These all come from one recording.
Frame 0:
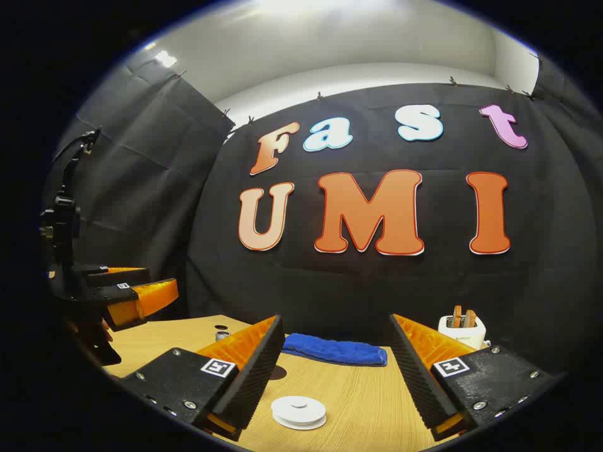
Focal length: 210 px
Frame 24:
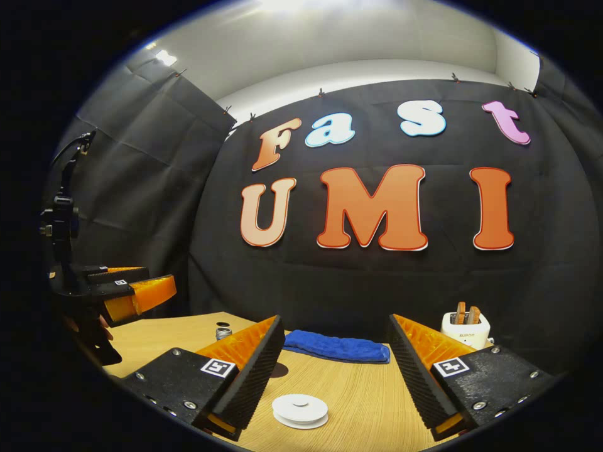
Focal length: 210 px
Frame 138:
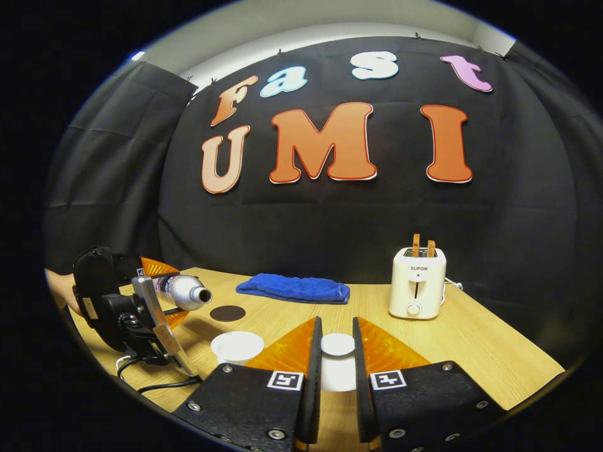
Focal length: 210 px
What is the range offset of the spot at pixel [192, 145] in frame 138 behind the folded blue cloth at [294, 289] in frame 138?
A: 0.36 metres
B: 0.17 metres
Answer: A
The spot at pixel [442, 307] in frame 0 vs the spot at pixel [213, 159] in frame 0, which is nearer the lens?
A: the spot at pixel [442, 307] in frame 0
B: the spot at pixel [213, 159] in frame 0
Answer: A
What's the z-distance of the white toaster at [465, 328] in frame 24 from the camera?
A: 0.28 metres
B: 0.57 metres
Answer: A
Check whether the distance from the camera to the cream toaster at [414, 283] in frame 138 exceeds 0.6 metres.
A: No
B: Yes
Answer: A
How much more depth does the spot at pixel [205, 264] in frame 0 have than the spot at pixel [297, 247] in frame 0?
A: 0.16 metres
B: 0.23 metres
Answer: B
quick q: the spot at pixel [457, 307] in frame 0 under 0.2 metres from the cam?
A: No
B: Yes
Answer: A
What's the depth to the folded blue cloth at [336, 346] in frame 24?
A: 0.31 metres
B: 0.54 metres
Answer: B
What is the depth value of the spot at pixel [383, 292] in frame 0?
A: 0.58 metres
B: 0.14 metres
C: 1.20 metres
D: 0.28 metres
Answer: A
